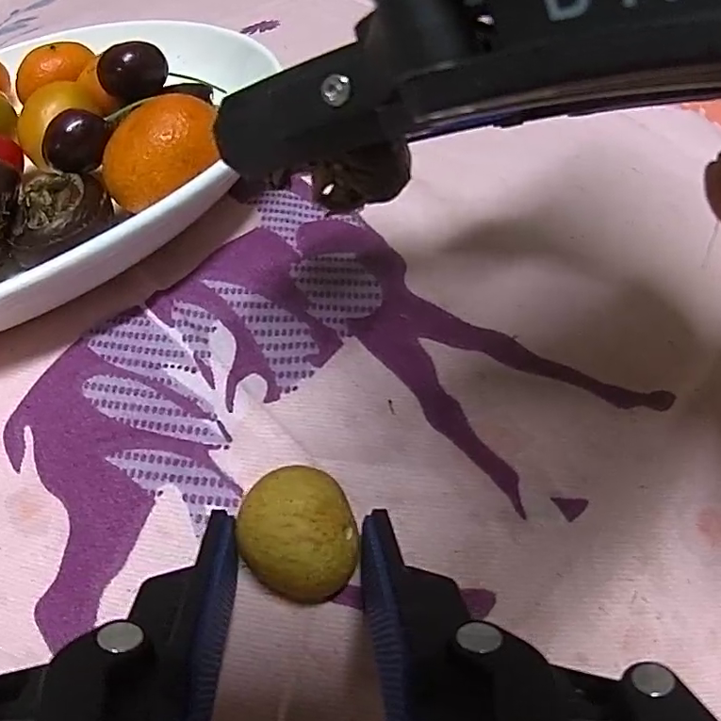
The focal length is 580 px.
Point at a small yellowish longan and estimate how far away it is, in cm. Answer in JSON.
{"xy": [298, 532], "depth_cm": 11.2}
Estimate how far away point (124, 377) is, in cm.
15.9
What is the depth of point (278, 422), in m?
0.151
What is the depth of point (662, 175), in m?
0.211
